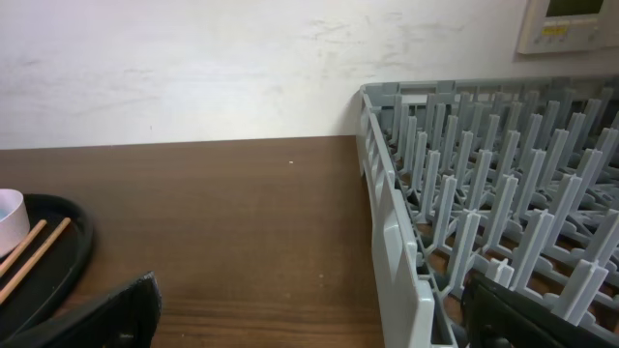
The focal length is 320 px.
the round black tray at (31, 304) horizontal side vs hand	left
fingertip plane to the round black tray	14 centimeters
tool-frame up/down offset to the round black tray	down: 17 centimeters
